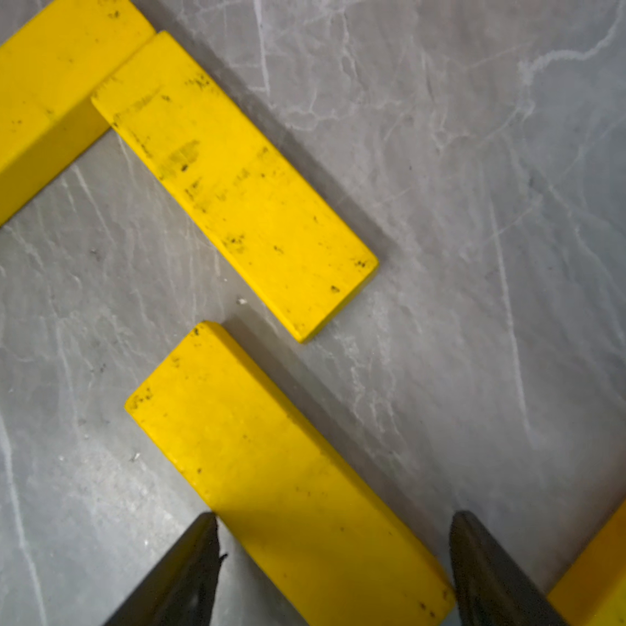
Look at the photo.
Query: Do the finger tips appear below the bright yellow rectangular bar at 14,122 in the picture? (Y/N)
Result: Y.
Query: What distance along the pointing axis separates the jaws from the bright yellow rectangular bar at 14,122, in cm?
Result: Looks like 5.5cm.
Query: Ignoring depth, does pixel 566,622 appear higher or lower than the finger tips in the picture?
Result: In the picture, pixel 566,622 appears lower than the finger tips.
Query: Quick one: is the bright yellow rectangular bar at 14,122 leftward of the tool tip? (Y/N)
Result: Y
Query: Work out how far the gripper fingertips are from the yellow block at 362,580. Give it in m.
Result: 0.011m from the fingertips.
